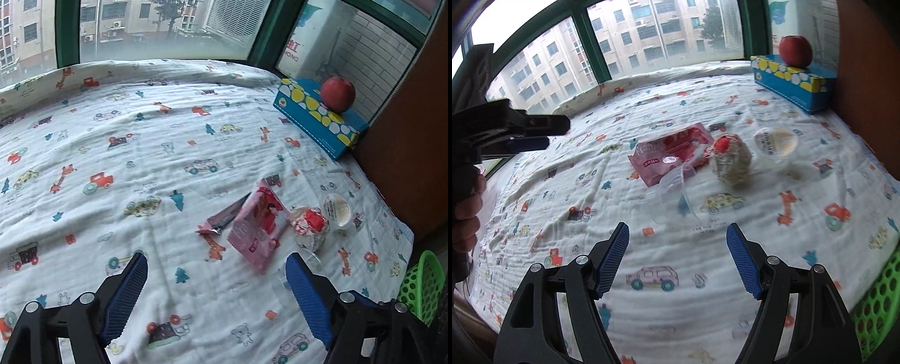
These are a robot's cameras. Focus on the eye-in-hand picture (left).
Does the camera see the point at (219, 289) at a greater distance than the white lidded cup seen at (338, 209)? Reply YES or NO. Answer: NO
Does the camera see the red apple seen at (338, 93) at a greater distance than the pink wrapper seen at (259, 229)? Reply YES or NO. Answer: YES
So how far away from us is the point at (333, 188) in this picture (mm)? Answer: ~383 mm
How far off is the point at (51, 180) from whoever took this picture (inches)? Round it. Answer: ~9 in
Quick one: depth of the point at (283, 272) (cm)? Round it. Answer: ~25 cm
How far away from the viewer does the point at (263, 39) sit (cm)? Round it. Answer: ~61 cm
